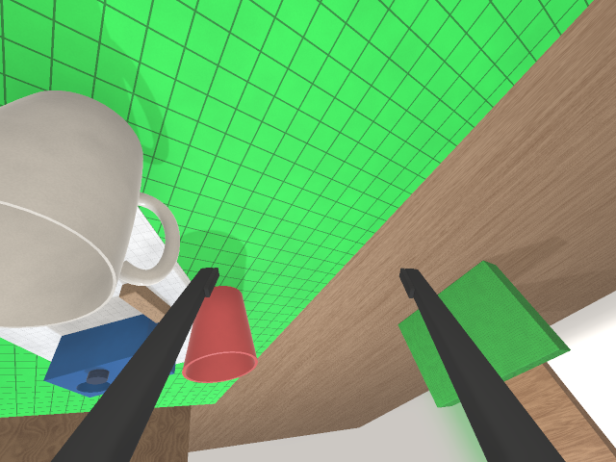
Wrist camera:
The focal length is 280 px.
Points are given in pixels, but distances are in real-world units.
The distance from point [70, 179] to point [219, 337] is 20.9cm.
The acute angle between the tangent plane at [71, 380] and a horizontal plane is 0°.
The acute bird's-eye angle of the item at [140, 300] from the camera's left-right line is 77°.
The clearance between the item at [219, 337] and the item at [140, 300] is 3.0cm.
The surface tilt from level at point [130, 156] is 85°.
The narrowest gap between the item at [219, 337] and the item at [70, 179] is 12.3cm.
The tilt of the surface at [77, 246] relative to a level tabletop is 87°.
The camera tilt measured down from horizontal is 44°.
